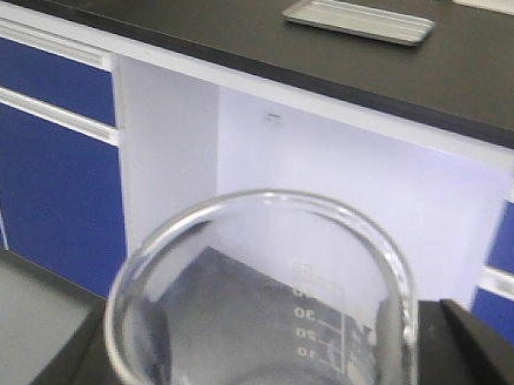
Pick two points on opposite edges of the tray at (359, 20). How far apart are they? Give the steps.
Physical span: about 25.1 cm
Opposite edges: (290, 6), (428, 34)
Span in pixels = sqrt((428 - 290)^2 + (34 - 6)^2) = 141 px
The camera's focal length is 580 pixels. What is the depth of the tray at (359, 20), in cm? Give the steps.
Distance = focal length * physical span / span in pixels = 580 * 25.1 / 141 = 103.2 cm
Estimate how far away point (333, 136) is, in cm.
123.7
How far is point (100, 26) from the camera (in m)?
0.97
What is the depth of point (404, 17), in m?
1.06
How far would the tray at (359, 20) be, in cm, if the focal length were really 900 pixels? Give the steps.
Distance = focal length * physical span / span in pixels = 900 * 25.1 / 141 = 160.2 cm
